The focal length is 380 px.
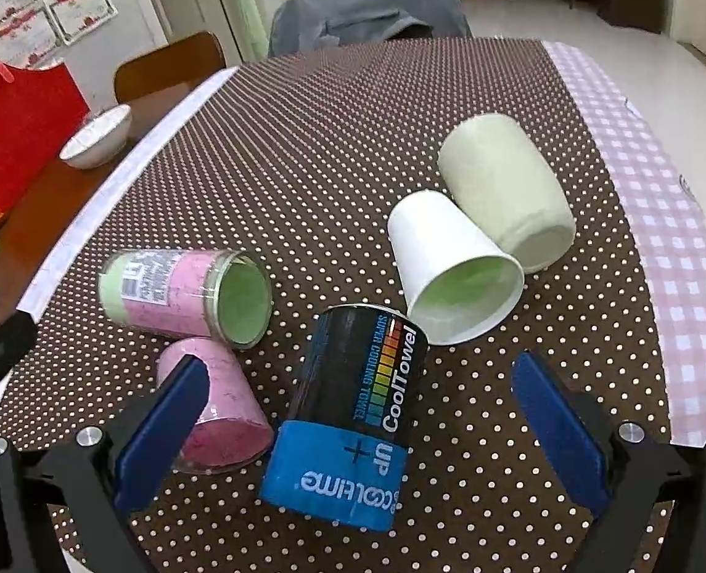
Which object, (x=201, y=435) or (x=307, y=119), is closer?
(x=201, y=435)

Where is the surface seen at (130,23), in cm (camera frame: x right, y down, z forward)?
(-88.5, -99.4, 103.1)

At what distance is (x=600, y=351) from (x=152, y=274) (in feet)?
0.99

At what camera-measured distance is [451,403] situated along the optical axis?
0.707 ft

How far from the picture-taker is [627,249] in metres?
0.24

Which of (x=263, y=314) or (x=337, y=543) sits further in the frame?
(x=263, y=314)

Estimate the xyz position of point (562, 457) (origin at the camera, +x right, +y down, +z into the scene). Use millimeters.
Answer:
(51, 44, 78)

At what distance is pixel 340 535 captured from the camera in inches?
7.11

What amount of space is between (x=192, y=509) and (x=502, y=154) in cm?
31.2

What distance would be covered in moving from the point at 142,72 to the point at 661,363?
1.26 meters

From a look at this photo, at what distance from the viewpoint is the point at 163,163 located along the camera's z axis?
1.571 ft

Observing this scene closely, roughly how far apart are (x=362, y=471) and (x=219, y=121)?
0.54 meters

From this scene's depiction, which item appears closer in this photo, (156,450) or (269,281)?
(156,450)

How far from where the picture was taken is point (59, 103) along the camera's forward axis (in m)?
0.68

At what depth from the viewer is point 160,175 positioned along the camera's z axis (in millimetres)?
460

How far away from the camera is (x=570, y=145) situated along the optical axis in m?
0.33

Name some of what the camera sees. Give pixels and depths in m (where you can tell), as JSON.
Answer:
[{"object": "counter", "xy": [333, 115], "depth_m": 0.448}, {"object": "black-and-blue cup", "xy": [354, 414], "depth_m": 0.162}, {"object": "white cup", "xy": [451, 269]}, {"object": "pale green cup", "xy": [506, 189], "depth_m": 0.222}]

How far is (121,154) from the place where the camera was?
1.825 feet
